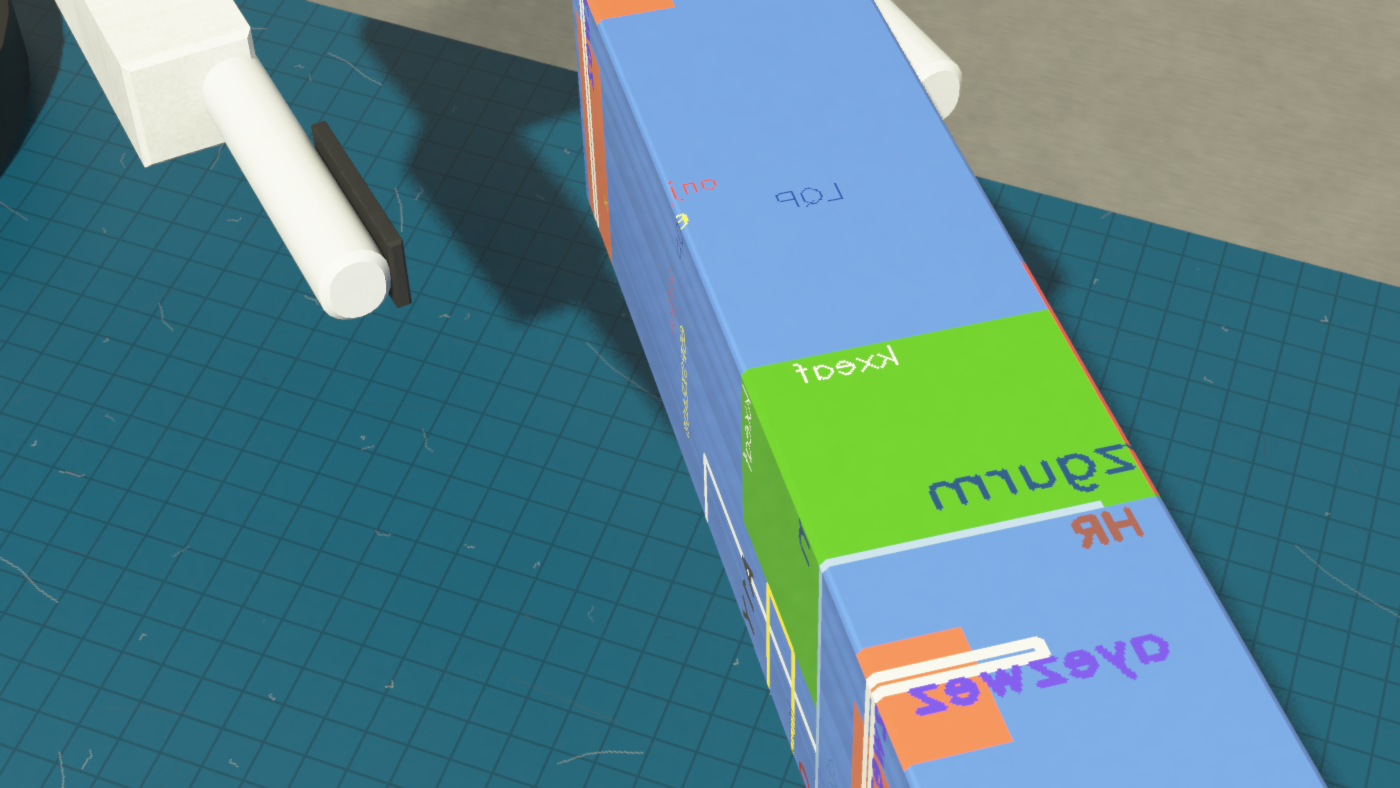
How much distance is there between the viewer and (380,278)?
0.320 meters

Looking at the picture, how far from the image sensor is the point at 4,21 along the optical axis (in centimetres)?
61.1

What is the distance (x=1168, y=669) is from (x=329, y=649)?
32.3 centimetres

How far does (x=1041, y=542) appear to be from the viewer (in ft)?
0.820

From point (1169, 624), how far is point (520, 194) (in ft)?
1.303

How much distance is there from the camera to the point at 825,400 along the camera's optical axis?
0.267 metres

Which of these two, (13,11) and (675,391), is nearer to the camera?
(675,391)

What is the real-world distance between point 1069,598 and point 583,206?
38.5 centimetres

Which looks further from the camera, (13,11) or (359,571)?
(13,11)

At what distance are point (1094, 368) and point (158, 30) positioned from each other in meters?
0.302

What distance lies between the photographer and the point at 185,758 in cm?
51.1

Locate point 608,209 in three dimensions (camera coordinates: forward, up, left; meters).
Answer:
(0.349, 0.028, 0.014)

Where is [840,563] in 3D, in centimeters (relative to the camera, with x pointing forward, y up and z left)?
(24.8, -1.9, -1.5)

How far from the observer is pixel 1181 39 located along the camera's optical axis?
5.942 feet

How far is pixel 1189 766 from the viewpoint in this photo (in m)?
0.227

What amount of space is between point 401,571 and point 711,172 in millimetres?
264

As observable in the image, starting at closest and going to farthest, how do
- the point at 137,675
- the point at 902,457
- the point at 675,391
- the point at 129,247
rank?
the point at 902,457 → the point at 675,391 → the point at 137,675 → the point at 129,247

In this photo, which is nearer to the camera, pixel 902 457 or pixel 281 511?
pixel 902 457

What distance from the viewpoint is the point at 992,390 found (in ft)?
0.878

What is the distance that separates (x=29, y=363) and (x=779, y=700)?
345 millimetres

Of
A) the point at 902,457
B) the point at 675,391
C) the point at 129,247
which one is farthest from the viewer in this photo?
the point at 129,247

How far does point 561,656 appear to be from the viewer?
0.528 m

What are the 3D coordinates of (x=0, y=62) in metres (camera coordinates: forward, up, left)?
(0.606, 0.088, 0.186)
